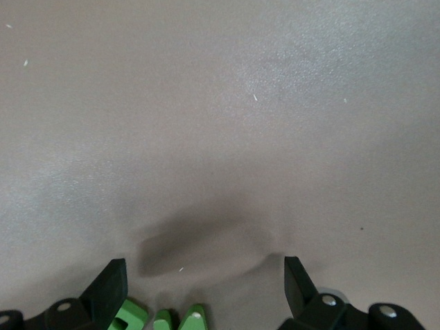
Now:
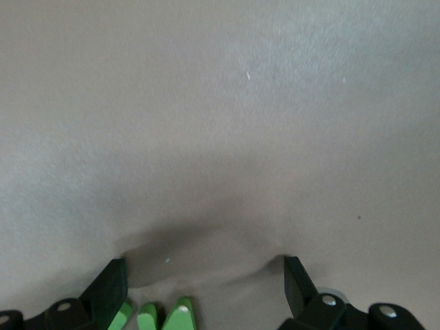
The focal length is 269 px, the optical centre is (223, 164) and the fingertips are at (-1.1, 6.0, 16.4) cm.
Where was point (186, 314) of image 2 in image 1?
[198, 320]
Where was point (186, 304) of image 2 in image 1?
[199, 311]
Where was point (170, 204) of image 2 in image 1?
[174, 205]
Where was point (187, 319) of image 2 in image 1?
[200, 324]
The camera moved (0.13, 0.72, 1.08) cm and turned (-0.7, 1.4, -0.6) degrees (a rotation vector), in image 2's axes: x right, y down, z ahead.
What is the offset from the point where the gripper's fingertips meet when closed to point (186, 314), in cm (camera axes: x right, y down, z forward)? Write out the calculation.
Match in image 1: (198, 320)
Lens distortion: small
Corrected for the turn = (198, 320) rotated by (0.7, -1.4, 0.6) degrees = (190, 316)
Shift in x = 190 - 186 = 4 px, too small to triangulate
Estimated depth ≈ 14.5 cm
Right of the camera = (x - centre x) × depth / focal length = (186 - 223) × 14.5 / 269 = -2.0 cm
Down from the camera = (y - centre y) × depth / focal length = (314 - 164) × 14.5 / 269 = 8.1 cm
Offset = (right, down, depth) - fingertips = (-2.0, 8.1, 14.5) - (-1.1, 6.0, 16.4) = (-0.9, 2.1, -1.9) cm
If I closed now, would that point be between the fingertips? no
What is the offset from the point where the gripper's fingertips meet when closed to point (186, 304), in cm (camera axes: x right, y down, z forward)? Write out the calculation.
Match in image 1: (199, 311)
Lens distortion: small
Corrected for the turn = (199, 311) rotated by (0.7, -1.4, 0.6) degrees = (191, 307)
Shift in x = 191 - 186 = 5 px, too small to triangulate
Estimated depth ≈ 14.7 cm
Right of the camera = (x - centre x) × depth / focal length = (186 - 223) × 14.7 / 269 = -2.0 cm
Down from the camera = (y - centre y) × depth / focal length = (304 - 164) × 14.7 / 269 = 7.7 cm
Offset = (right, down, depth) - fingertips = (-2.0, 7.7, 14.7) - (-1.1, 6.0, 16.4) = (-0.9, 1.7, -1.7) cm
If I closed now, would that point be between the fingertips? maybe
